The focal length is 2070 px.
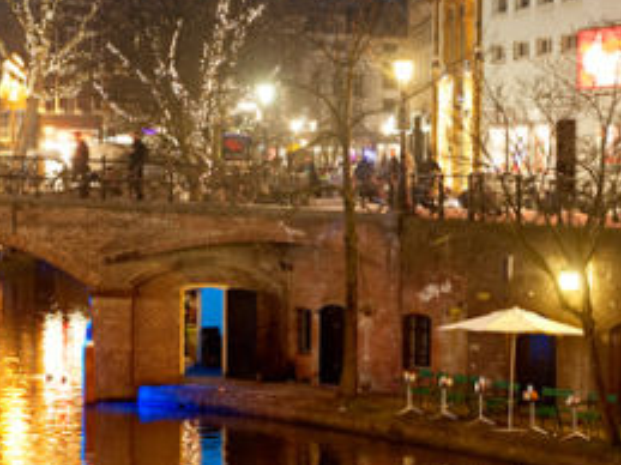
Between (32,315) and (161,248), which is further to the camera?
(32,315)

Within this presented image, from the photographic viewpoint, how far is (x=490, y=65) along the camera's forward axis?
65.4m

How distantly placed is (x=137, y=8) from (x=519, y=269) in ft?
85.8

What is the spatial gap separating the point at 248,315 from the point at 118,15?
21235 millimetres

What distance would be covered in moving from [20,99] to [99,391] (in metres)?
19.5

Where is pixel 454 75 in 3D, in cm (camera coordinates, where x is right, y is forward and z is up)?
(486, 6996, 530)

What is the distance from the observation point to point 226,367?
56673 mm

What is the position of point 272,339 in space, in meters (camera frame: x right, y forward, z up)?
(-1.02, 55.35, -2.84)

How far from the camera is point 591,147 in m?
49.6

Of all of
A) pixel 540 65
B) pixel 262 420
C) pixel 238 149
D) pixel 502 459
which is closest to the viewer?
pixel 502 459

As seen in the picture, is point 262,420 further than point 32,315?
No

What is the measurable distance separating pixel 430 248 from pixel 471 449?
8.16 meters

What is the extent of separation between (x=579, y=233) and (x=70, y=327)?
34.7m

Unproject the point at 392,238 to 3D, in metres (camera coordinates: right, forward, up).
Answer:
(2.02, 51.47, -0.15)

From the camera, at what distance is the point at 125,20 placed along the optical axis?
7240 centimetres

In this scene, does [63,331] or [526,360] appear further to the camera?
[63,331]

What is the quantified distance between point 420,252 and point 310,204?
435 cm

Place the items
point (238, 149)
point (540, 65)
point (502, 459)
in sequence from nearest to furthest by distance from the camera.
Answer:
point (502, 459)
point (540, 65)
point (238, 149)

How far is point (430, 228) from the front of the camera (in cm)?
5046

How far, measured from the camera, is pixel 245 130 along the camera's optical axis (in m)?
79.7

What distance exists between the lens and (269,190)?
54.1 meters

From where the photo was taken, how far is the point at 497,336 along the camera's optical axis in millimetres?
48779

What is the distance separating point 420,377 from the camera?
161 ft
